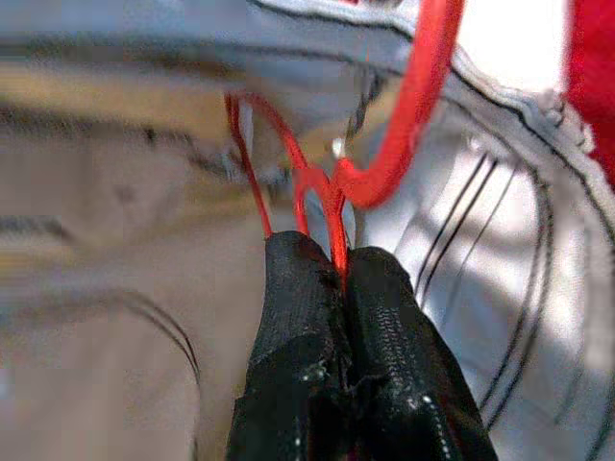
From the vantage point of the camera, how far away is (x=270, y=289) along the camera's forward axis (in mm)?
75

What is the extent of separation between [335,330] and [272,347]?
11 millimetres

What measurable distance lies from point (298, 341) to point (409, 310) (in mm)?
20

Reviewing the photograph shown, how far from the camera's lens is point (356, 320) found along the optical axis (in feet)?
0.223

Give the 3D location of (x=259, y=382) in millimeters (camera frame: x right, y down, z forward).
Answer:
(-7, 24, 59)

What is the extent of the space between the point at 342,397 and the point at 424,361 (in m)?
0.013

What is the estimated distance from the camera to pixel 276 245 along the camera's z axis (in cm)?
8.8

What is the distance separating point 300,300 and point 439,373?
25 millimetres

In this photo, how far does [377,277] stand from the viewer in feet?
0.243

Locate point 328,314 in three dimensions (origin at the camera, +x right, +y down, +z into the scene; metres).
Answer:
(0.004, 0.015, 0.065)

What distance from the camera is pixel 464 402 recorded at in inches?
2.29

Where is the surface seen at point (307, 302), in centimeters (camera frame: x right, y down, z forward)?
(0.0, 1.3, 6.7)

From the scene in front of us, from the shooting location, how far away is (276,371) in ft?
0.193

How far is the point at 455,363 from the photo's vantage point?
0.064 m

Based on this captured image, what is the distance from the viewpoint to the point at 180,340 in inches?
9.37

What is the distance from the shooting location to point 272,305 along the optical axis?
0.231 ft

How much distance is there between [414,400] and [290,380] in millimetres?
18
